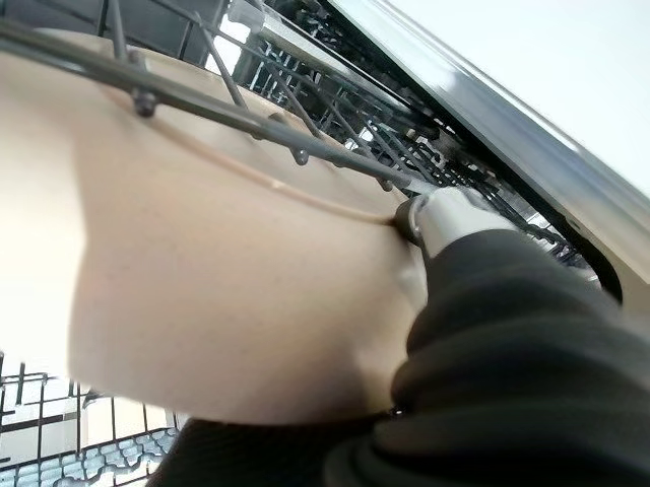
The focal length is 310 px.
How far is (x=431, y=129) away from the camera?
0.234 m

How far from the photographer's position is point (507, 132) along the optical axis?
0.177 m

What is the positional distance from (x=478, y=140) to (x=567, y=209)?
0.067 metres

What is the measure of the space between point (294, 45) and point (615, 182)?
7.00 inches

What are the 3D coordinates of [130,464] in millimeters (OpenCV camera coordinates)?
(-213, 238, 343)

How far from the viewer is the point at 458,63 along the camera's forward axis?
19.3 centimetres

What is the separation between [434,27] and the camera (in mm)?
203

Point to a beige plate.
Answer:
(223, 294)

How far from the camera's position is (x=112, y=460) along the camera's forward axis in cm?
34.0

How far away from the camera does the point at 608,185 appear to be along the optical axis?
139 mm

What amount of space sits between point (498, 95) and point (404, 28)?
0.316ft

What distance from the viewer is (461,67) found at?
19.2cm

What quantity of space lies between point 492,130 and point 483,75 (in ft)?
0.102

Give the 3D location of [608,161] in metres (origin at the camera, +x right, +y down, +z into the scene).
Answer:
(0.126, -0.039, 0.136)

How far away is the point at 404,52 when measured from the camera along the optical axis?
0.755ft
